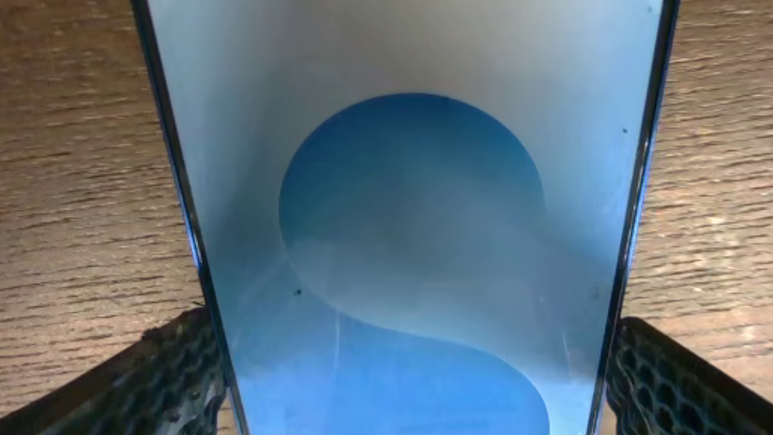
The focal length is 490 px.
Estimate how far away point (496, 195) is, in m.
0.080
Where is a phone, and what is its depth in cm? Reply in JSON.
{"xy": [406, 45], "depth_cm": 7.1}
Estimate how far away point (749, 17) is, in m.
0.080
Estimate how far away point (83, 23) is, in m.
0.077
